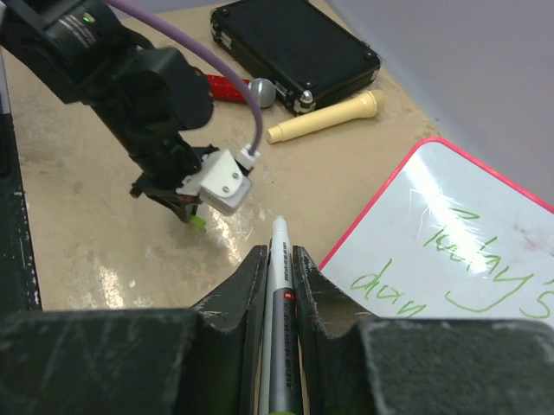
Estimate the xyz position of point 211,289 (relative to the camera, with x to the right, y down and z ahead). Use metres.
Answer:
(-0.097, 0.102, 0.456)

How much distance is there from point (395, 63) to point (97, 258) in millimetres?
683

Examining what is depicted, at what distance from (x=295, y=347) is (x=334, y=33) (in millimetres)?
699

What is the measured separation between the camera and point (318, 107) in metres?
0.614

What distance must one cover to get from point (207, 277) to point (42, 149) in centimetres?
34.3

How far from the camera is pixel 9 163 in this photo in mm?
510

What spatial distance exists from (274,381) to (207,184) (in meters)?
0.267

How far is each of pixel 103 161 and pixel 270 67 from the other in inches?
12.82

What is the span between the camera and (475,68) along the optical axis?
1.905 feet

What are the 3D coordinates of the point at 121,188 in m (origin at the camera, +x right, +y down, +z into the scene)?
(-0.247, -0.038, 0.516)

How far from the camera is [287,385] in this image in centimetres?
8.8

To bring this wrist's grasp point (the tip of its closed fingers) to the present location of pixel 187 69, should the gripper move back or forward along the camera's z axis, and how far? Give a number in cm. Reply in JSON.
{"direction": "forward", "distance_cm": 14.5}

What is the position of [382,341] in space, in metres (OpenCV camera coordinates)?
(0.009, 0.012, 0.033)

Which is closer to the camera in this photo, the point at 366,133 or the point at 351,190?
the point at 351,190

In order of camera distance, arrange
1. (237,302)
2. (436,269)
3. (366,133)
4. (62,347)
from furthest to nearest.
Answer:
1. (366,133)
2. (436,269)
3. (237,302)
4. (62,347)

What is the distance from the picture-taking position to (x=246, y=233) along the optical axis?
1.645ft

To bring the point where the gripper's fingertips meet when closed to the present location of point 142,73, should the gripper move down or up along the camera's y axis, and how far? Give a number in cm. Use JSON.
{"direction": "up", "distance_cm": 13.2}

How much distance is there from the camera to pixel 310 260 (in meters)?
0.124

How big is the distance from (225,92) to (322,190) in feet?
0.813

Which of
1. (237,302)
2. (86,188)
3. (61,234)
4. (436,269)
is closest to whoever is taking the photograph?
(237,302)

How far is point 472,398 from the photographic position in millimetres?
29

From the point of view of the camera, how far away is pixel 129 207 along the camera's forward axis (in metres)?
0.501

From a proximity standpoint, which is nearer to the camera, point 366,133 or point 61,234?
point 61,234

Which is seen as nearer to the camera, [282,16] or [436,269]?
[436,269]

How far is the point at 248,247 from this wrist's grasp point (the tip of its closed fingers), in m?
0.347

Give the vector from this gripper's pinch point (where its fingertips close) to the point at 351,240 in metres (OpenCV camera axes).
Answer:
(0.084, 0.016, 0.266)

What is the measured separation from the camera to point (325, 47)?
64.1 cm
